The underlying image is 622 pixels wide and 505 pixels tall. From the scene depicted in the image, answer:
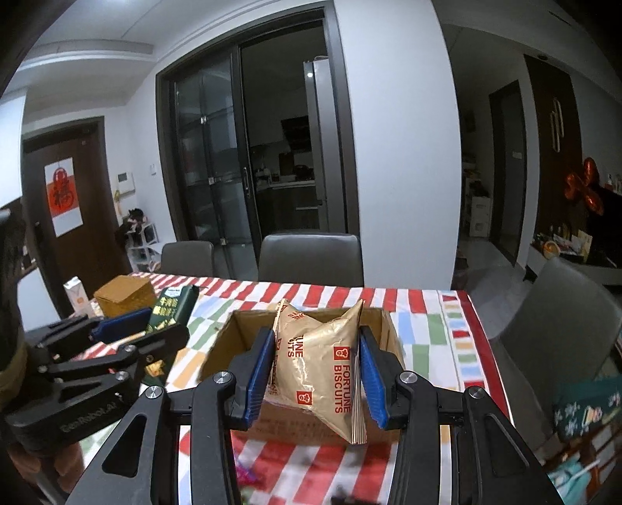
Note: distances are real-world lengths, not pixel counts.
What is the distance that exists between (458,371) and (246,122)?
1729 millimetres

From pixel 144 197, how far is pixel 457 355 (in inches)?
98.62

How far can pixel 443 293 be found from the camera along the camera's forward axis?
0.59m

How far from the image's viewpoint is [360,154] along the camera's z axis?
1.18m

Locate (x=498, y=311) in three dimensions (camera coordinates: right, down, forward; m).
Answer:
(1.452, 0.342, 1.458)

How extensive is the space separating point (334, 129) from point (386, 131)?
33.9 centimetres

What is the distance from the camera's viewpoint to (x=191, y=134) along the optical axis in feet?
4.97

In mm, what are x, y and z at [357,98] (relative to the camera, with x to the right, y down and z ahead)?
(232, -906, 1038)

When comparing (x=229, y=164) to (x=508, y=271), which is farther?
(x=508, y=271)

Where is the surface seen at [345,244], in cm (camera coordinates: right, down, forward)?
(10.0, -7.8, 78.2)

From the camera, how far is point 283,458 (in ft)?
0.85

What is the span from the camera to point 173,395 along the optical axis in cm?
6.7

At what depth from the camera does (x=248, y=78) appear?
2723 millimetres

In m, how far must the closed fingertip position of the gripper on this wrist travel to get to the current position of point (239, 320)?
0.26

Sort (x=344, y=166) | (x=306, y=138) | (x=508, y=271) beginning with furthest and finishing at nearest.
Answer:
1. (x=306, y=138)
2. (x=508, y=271)
3. (x=344, y=166)

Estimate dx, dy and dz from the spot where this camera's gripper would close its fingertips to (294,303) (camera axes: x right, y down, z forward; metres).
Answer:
(-0.053, 0.058, 0.501)

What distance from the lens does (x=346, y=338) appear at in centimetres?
10.8

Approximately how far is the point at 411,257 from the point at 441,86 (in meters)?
1.03

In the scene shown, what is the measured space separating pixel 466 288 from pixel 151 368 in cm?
225.1

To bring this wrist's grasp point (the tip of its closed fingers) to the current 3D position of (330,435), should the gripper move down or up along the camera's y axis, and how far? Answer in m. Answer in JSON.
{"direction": "down", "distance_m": 0.174}

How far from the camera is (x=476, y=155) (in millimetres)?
2648

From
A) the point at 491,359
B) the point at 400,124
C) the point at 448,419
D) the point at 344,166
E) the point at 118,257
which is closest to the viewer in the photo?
the point at 448,419

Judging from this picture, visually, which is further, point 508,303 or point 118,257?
point 118,257

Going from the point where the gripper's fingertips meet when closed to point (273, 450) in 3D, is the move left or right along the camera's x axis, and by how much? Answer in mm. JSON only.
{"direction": "left", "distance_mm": 60}

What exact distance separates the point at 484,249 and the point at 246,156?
2863 millimetres

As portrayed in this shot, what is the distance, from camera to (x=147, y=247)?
1.81 meters

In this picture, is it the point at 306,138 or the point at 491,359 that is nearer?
the point at 491,359
